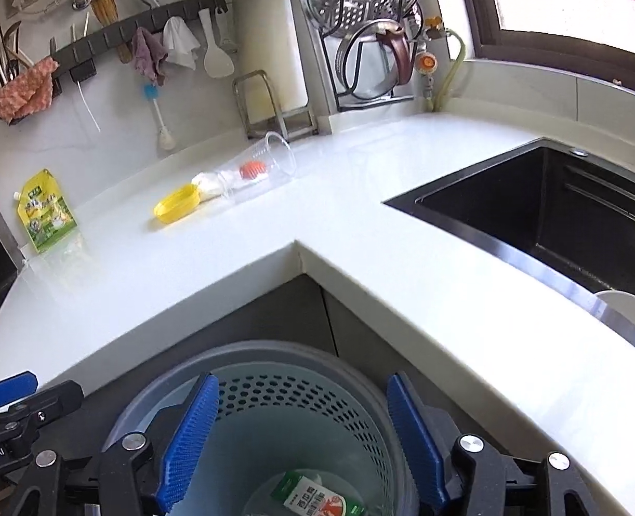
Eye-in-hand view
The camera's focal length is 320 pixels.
Which is more close to camera, point <510, 327> or point <253, 70>? Reply in plain English. I'd say point <510, 327>.
Which is more close to camera, point <485, 383> or point <157, 465>? Reply in plain English. I'd say point <157, 465>.
Which is more close to camera, point <135, 141> or point <154, 309>? Reply in plain English. I'd say point <154, 309>.
how far away is point <496, 73> from the camera in this shot
Report lengths in cm. A rough figure will do. Reply in plain English. Approximately 53 cm.
